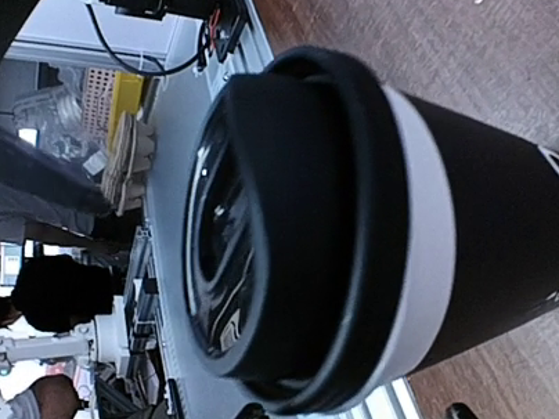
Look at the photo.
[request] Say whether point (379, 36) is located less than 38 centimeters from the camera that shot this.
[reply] yes
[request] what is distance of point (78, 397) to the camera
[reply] 92.8 centimeters
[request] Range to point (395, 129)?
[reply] 8.3 centimeters
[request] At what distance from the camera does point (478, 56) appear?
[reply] 19.1 centimeters
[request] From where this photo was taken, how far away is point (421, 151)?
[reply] 8.5 centimeters
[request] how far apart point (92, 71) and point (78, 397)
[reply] 69.5 centimeters
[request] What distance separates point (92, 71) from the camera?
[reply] 89.5 centimeters
